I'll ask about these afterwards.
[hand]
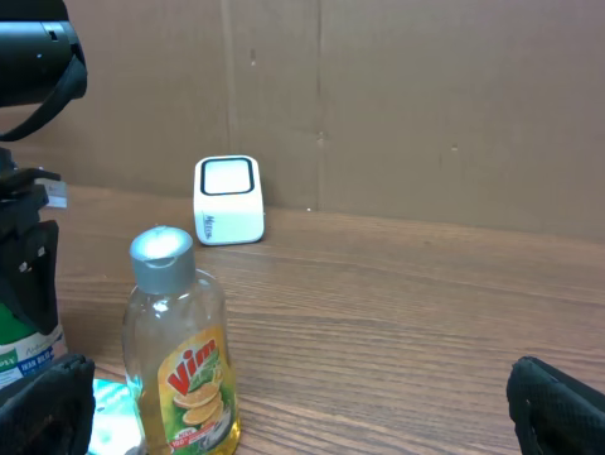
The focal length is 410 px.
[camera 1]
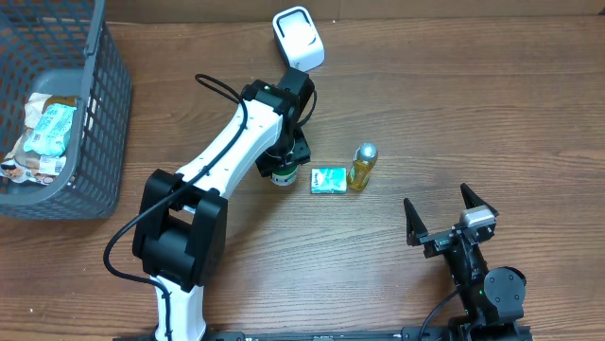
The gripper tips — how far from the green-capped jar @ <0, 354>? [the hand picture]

about 10 inches

